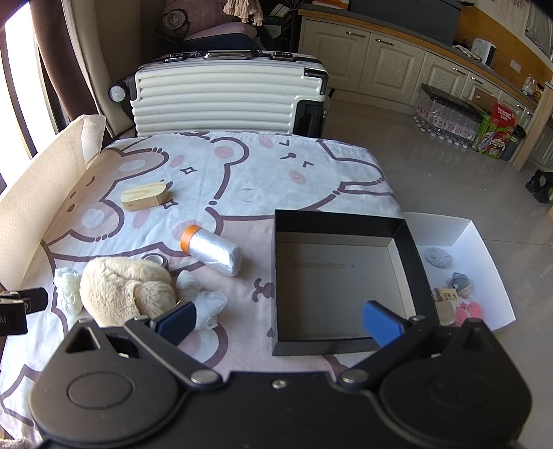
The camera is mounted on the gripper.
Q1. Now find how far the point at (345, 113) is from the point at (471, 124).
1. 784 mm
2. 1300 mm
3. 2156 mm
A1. 1

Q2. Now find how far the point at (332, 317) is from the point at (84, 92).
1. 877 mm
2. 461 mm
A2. 1

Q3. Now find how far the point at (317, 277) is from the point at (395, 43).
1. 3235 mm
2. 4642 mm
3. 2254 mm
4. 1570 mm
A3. 4

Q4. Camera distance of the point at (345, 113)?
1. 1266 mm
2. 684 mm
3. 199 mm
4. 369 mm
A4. 1

